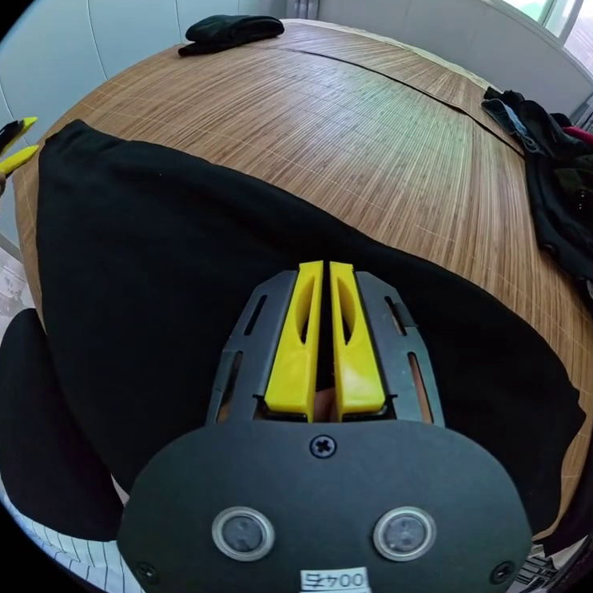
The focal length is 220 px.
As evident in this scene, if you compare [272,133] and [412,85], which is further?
[412,85]

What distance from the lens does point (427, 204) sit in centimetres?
25.6

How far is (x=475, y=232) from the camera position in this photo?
0.246 metres

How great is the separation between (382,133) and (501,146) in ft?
1.329

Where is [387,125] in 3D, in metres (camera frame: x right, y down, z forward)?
(0.160, -0.317, 0.311)

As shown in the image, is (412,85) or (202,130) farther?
(412,85)

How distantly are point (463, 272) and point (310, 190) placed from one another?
8.69 inches

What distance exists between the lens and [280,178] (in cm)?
26.0

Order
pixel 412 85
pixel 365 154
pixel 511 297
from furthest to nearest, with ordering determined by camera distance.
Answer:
1. pixel 412 85
2. pixel 365 154
3. pixel 511 297

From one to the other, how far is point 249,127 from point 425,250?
32.9cm

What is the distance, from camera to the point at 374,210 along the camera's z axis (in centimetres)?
24.9

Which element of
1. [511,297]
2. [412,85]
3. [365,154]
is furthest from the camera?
[412,85]

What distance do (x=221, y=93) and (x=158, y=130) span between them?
160 millimetres

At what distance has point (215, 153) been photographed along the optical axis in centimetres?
27.4

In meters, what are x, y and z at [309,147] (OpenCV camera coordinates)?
(0.014, -0.219, 0.282)

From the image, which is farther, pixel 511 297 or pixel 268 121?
pixel 268 121

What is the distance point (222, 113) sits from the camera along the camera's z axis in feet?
1.020

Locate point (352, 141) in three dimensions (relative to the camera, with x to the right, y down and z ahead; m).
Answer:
(0.082, -0.245, 0.290)

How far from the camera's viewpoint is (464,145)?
31.2 cm

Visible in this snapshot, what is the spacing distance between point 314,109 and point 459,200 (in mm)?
303

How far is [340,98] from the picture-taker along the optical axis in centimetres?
33.5

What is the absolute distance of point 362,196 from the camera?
256 millimetres

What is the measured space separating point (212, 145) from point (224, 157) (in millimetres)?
42
